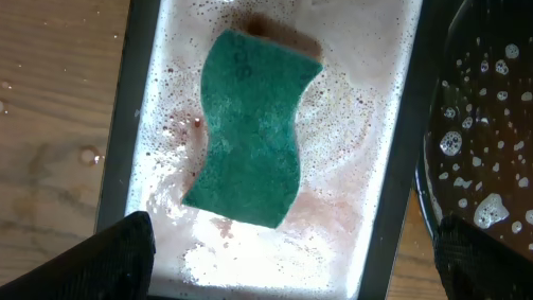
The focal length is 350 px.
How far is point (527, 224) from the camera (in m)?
0.270
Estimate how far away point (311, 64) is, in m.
0.218
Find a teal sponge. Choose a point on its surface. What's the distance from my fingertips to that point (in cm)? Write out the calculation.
Where the fingertips would meet: at (291, 231), depth ~ 9.5 cm
Teal sponge: at (252, 131), depth ~ 21.5 cm
Forward = object depth - fingertip depth = 21.5 - 9.5 = 12.0 cm
Right of the fingertips ~ -2.5 cm
Down from the fingertips ~ -2.0 cm
Total distance = sqrt(forward**2 + right**2 + down**2) = sqrt(12.0**2 + (-2.5)**2 + (-2.0)**2) = 12.4 cm
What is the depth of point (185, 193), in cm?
21.7
